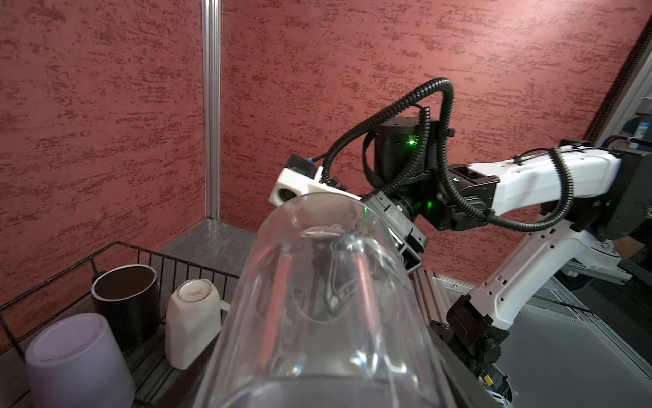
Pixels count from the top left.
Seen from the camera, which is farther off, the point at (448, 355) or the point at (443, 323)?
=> Of the point at (448, 355) and the point at (443, 323), the one sitting further away is the point at (443, 323).
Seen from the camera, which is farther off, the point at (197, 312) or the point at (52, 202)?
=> Of the point at (197, 312) and the point at (52, 202), the one sitting further away is the point at (52, 202).
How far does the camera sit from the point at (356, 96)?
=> The range from the camera to the point at (356, 96) is 0.636 meters.
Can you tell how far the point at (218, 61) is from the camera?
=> The z-distance from the camera to the point at (218, 61) is 0.670 meters.
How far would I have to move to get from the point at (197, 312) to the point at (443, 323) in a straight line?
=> Measured in 3D, the distance from the point at (197, 312) to the point at (443, 323) is 0.546 meters.
